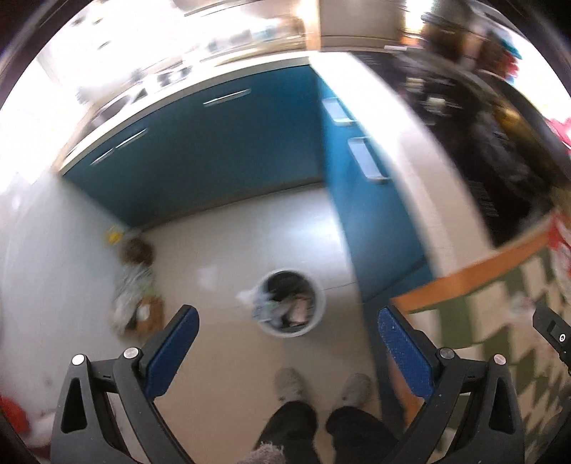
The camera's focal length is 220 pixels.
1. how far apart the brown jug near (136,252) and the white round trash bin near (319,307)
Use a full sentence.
Taking depth into account, the brown jug near (136,252) and the white round trash bin near (319,307) are 1.041 metres apart.
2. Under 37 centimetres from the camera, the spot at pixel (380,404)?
No.
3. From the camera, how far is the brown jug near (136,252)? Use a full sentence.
In camera coordinates, the brown jug near (136,252) has a depth of 1.033 metres.
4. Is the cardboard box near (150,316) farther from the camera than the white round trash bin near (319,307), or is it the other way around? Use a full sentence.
Of the cardboard box near (150,316) and the white round trash bin near (319,307), the camera is farther from the cardboard box.
